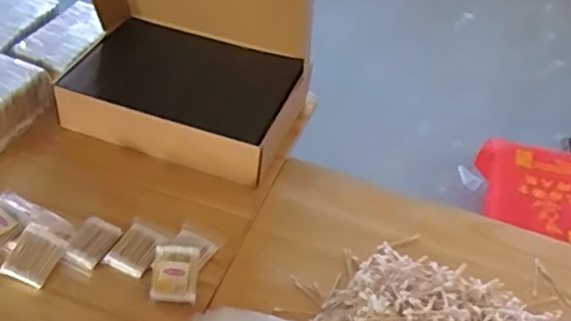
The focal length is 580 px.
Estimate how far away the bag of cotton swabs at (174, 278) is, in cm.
75.2
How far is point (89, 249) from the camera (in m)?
0.782
